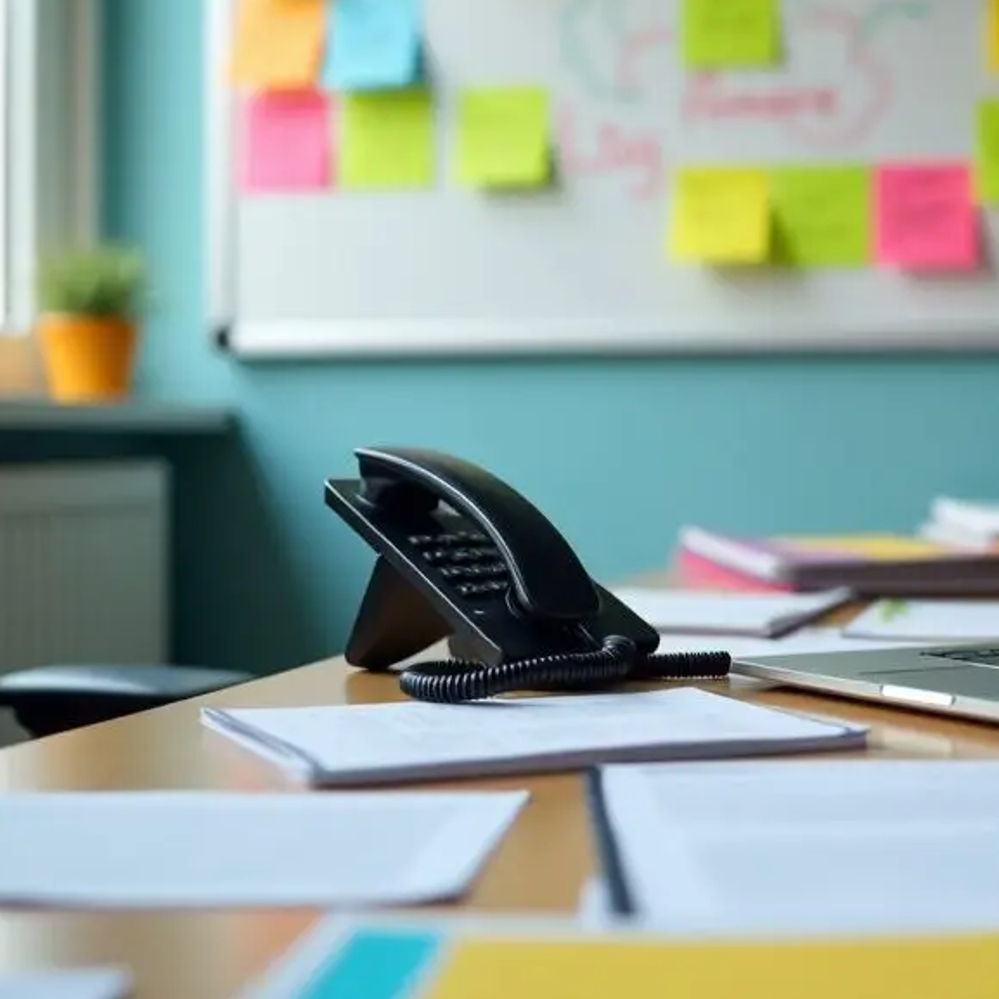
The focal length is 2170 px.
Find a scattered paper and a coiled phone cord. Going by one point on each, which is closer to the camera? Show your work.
Scattered paper: pixel (142, 854), depth ~ 69.2 cm
Coiled phone cord: pixel (558, 672), depth ~ 97.7 cm
Depths: 69.2 < 97.7
Answer: scattered paper
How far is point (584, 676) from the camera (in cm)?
98.9
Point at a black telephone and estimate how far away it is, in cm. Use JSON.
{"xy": [487, 589], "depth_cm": 101.9}
